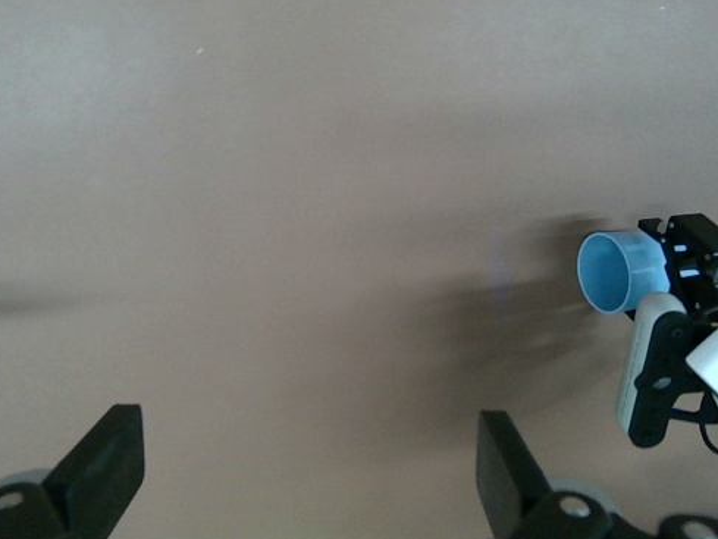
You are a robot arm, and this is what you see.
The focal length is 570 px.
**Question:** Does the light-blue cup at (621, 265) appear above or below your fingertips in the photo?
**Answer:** Above.

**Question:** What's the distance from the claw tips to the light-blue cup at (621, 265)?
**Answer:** 38.7 centimeters.

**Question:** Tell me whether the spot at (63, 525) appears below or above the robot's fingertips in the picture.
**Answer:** Below.

